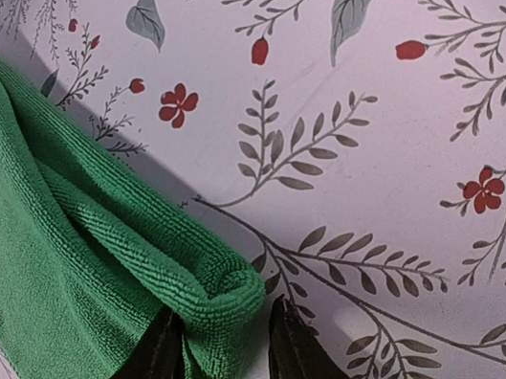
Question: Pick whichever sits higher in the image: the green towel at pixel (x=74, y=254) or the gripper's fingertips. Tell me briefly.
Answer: The green towel at pixel (x=74, y=254) is higher in the image.

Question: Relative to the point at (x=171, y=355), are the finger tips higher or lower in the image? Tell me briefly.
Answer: The finger tips are higher in the image.

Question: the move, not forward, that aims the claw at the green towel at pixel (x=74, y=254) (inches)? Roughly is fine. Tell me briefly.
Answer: Move 2 in left and 0 in up to align with the green towel at pixel (x=74, y=254).

